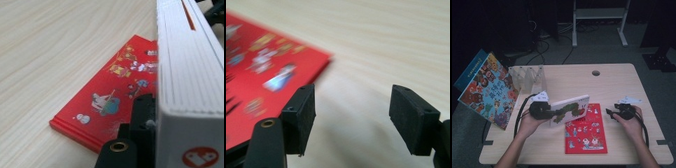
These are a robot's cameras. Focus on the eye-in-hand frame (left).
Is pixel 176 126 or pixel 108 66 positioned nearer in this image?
pixel 176 126

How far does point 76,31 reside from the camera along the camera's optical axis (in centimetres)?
34.4

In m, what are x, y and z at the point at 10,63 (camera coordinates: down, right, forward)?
(-0.024, -0.119, 0.289)

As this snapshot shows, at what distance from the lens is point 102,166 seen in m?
0.07

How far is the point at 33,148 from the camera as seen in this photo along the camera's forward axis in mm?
213

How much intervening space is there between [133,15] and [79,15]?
0.09 metres

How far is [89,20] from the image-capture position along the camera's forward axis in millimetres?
364

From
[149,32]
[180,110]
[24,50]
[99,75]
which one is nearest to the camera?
[180,110]

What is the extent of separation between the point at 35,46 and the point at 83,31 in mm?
73

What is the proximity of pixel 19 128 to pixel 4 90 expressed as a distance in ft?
0.18

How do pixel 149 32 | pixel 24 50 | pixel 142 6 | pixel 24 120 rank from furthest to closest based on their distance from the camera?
pixel 142 6 > pixel 149 32 > pixel 24 50 > pixel 24 120

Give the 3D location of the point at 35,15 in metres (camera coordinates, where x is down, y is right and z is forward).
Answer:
(-0.103, -0.114, 0.364)

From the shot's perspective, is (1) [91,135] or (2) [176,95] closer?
(2) [176,95]

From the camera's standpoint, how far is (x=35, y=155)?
0.21m

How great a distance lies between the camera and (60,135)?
222 mm

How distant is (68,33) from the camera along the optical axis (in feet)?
1.11

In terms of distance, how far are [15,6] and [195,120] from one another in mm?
390

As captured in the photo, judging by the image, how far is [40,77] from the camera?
0.901ft

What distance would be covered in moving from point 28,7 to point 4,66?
13.6 cm

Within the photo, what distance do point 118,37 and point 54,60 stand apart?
10.1 cm

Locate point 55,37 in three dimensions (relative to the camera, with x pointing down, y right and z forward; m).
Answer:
(-0.065, -0.077, 0.330)

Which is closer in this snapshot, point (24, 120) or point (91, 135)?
point (91, 135)

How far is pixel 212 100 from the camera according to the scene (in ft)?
0.15
